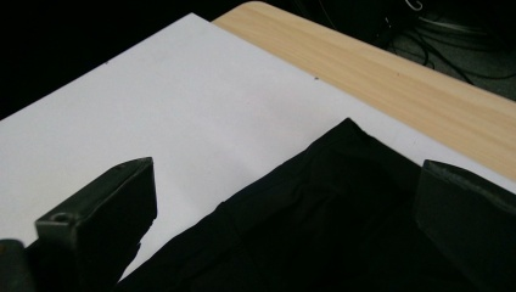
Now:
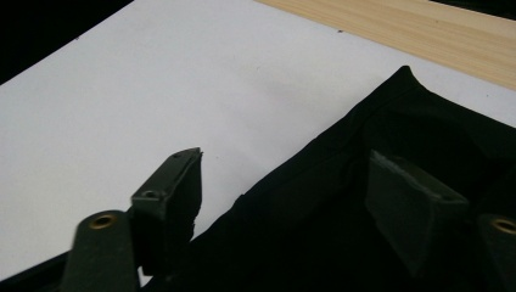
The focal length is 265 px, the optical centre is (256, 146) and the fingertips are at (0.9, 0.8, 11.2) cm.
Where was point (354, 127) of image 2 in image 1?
[307, 160]
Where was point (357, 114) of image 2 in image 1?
[310, 151]
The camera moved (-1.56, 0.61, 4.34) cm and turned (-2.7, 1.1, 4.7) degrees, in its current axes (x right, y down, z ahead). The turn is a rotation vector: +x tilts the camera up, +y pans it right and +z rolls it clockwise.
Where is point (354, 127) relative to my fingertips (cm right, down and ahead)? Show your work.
In image 1: (307, 160)
Lens distortion: small
Without the rotation = (307, 160) rotated by (2.7, -1.1, -4.7) degrees = (302, 143)
Disparity in x = 302 - 354 = -52 px
Pixels from centre = 302 - 256 = 46 px
Depth = (focal length · move right - pixels from centre · move ahead) / disparity = (265 · (-1.56) - 46 · 4.34) / (-52) = (-413.4 - 199.64) / (-52) = -613.04 / (-52) = 11.8 cm
Right of the camera = (x - centre x) · depth / focal length = (354 - 256) · 11.8 / 265 = 4.4 cm
Down from the camera = (y - centre y) · depth / focal length = (127 - 146) · 11.8 / 265 = -0.8 cm
From the fingertips = (right, down, depth) - fingertips = (4.4, -0.8, 11.8) - (0.9, 0.8, 11.2) = (3.5, -1.6, 0.6) cm
Between the fingers? maybe
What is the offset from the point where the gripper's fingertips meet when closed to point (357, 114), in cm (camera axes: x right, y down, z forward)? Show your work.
In image 1: (310, 151)
Lens distortion: small
Without the rotation = (310, 151) rotated by (2.7, -1.1, -4.7) degrees = (304, 134)
Disparity in x = 304 - 357 = -53 px
Pixels from centre = 304 - 256 = 48 px
Depth = (focal length · move right - pixels from centre · move ahead) / disparity = (265 · (-1.56) - 48 · 4.34) / (-53) = (-413.4 - 208.32) / (-53) = -621.72 / (-53) = 11.7 cm
Right of the camera = (x - centre x) · depth / focal length = (357 - 256) · 11.7 / 265 = 4.5 cm
Down from the camera = (y - centre y) · depth / focal length = (114 - 146) · 11.7 / 265 = -1.4 cm
From the fingertips = (right, down, depth) - fingertips = (4.5, -1.4, 11.7) - (0.9, 0.8, 11.2) = (3.6, -2.2, 0.5) cm
Between the fingers? no
